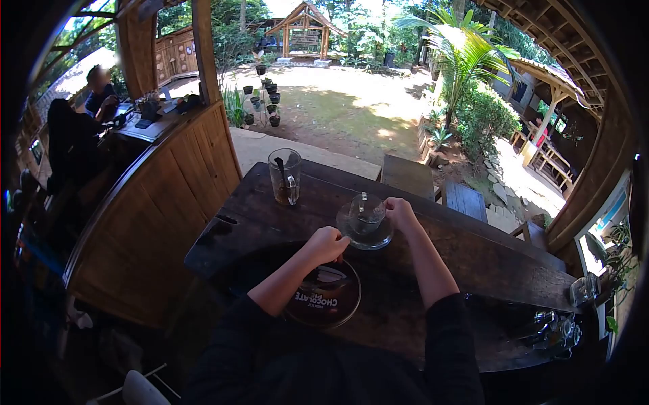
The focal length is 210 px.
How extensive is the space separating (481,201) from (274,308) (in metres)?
1.250

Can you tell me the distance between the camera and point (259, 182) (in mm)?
568

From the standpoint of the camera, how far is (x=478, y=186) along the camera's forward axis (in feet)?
7.644

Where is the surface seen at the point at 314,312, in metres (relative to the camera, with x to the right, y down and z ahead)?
(-0.030, 0.239, 0.433)

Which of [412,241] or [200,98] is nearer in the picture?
[412,241]

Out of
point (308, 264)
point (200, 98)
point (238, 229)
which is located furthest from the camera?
point (200, 98)

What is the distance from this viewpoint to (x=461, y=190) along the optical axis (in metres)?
1.057

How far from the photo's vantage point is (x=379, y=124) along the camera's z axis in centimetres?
366.8

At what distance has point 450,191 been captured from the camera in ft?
3.382

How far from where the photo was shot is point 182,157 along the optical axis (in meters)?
0.916

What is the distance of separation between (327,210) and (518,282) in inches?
25.53

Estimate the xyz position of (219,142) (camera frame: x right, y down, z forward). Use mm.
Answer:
(-699, -423, 1164)

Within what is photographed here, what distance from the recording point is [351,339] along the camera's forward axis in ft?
1.459

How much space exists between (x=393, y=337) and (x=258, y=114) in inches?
143.96

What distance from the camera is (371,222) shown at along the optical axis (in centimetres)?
47.5

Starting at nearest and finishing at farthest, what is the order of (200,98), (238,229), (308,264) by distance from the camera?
(308,264)
(238,229)
(200,98)

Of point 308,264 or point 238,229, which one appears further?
point 238,229

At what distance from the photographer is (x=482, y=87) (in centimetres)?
214.4

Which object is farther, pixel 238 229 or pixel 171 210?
pixel 171 210

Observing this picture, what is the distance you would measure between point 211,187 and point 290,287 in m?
1.161

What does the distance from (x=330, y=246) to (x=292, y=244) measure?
0.114 meters

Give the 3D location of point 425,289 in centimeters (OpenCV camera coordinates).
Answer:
(19.4, 16.2, 35.7)

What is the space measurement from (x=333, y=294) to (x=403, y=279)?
0.831ft
